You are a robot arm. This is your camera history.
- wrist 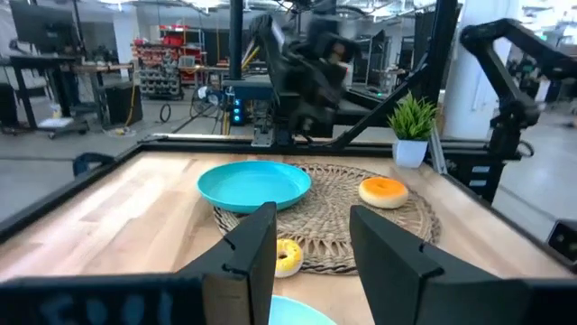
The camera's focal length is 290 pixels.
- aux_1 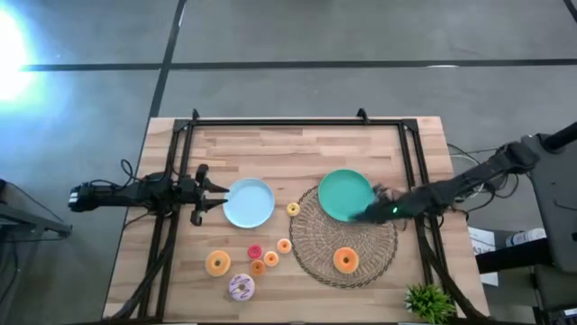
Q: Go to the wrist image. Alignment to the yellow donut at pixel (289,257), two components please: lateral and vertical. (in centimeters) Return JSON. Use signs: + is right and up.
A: {"right_cm": -1.3, "up_cm": -14.6}
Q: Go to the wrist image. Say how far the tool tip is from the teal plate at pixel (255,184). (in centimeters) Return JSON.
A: {"result_cm": 39.7}
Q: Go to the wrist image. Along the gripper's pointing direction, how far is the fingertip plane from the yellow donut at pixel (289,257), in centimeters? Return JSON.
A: {"result_cm": 16.9}
